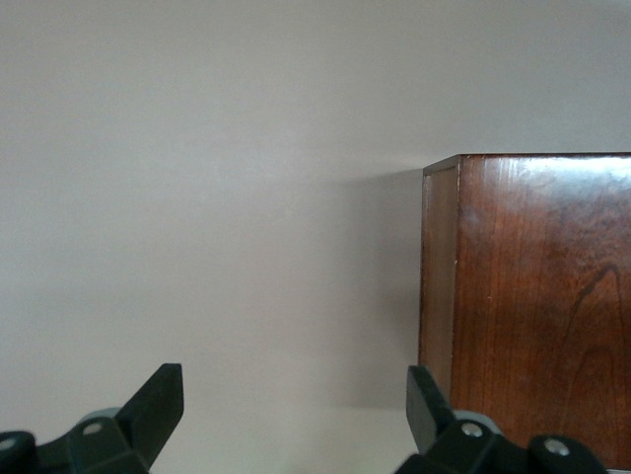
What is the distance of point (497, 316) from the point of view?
1.344ft

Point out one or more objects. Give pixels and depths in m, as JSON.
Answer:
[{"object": "box", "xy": [531, 306], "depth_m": 0.405}]

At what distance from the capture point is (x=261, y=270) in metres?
0.65

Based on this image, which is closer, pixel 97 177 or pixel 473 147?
pixel 473 147

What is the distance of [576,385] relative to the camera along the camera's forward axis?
0.41 metres

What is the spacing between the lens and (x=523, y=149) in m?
0.59

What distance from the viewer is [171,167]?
64.4 cm

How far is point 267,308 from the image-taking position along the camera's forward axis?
65.5 centimetres

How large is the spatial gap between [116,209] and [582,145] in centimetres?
76.4

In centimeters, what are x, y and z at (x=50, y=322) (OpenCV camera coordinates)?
(-49.3, 14.9, 69.8)

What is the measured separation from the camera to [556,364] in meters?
0.41

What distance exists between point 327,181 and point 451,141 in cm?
20.2

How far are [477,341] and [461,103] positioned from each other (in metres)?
0.37

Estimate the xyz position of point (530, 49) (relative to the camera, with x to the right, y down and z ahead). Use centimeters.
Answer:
(32.0, -28.8, 57.0)

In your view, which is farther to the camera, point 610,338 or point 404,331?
point 404,331

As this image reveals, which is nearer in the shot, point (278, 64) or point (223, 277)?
point (278, 64)

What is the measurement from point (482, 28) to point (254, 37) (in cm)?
35.1

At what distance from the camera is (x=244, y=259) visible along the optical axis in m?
0.65
